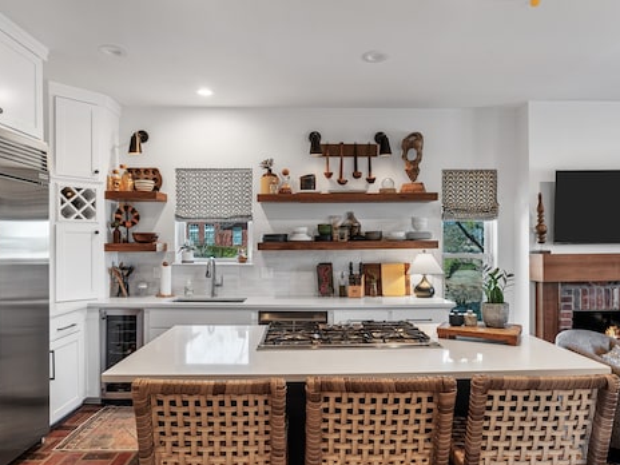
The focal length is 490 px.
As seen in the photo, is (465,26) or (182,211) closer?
(465,26)

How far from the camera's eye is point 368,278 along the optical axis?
15.7 ft

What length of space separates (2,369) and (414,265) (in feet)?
10.6

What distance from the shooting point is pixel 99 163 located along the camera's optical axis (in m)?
4.40

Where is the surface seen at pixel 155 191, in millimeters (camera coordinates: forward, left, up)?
(4689, 1467, 384)

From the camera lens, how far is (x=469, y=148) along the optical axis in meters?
4.95

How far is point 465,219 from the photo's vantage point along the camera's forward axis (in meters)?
4.93

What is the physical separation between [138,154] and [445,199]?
3.04 meters

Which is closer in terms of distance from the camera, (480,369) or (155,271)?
(480,369)

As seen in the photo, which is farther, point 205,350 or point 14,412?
point 14,412

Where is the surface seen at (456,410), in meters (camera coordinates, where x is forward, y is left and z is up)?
(2.13, -0.65, -0.79)

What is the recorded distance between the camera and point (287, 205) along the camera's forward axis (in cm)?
489

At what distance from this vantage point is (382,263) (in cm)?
484

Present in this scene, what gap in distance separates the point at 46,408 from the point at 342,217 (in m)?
2.98

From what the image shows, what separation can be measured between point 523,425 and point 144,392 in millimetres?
1294

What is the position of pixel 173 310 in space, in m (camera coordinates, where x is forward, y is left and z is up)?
(4.13, 1.16, -0.66)

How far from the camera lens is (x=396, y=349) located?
2.22 m

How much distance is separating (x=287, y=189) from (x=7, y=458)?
9.82ft

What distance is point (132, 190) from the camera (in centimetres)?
465

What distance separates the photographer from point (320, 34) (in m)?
3.14

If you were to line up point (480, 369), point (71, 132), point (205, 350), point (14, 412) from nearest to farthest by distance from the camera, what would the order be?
1. point (480, 369)
2. point (205, 350)
3. point (14, 412)
4. point (71, 132)

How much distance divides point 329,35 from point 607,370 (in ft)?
7.95

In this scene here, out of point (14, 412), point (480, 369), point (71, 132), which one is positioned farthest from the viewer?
point (71, 132)
